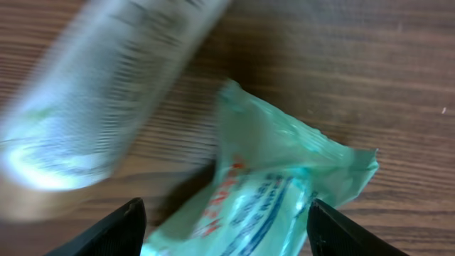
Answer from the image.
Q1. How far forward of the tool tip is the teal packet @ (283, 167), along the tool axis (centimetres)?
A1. 2.1 cm

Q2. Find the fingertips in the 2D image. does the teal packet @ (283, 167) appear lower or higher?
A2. higher

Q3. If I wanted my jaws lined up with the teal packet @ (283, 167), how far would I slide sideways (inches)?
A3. right: 1.1 in

